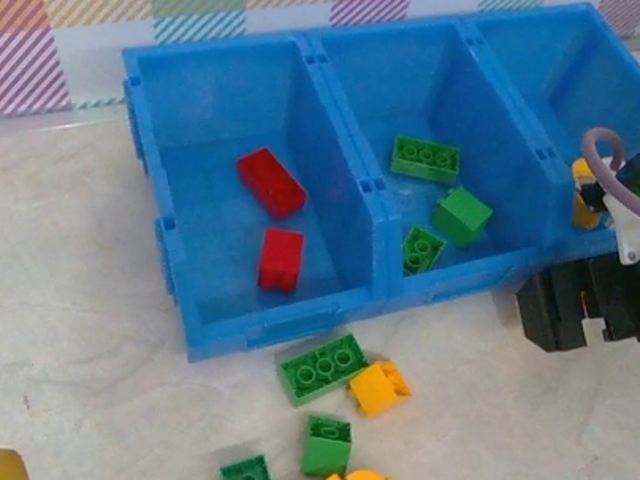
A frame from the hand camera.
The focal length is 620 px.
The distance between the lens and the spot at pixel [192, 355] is 17 in.
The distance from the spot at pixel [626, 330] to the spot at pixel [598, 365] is 4 in.
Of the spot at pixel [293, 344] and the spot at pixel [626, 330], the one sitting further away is the spot at pixel [293, 344].
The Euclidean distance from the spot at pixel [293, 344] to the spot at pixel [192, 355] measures 4 in.
